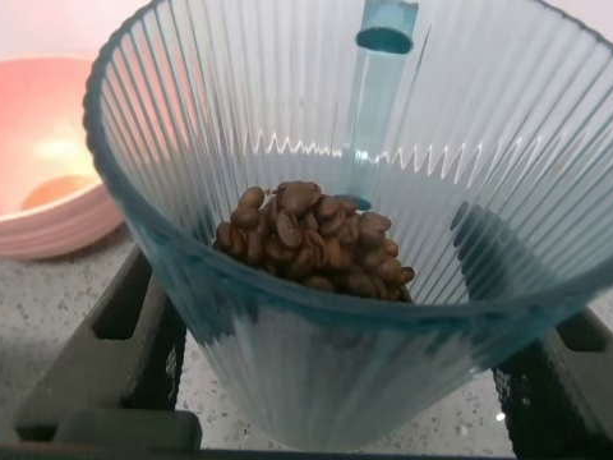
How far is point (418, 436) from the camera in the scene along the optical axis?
0.21m

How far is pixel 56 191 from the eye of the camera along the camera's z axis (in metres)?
0.28

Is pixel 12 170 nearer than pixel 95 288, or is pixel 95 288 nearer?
pixel 95 288

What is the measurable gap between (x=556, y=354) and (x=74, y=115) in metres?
0.31

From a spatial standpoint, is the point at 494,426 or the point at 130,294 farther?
the point at 494,426

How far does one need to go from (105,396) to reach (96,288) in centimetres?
20.2

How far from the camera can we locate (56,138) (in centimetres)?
28.9

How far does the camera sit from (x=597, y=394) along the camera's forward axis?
2.77 inches

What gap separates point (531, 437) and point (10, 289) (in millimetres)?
269

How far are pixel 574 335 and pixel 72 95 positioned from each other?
1.023 ft

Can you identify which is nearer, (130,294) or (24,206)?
(130,294)

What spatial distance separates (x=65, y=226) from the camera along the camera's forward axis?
205mm

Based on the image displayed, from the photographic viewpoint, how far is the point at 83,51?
0.958 feet

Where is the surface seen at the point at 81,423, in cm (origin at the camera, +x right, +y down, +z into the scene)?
(-3.4, 2.9, 6.0)

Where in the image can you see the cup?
[376, 152]

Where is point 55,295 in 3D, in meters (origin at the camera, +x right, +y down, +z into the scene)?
(-0.148, 0.039, 0.239)

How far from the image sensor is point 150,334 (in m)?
0.08

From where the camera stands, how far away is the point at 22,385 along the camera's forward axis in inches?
8.08
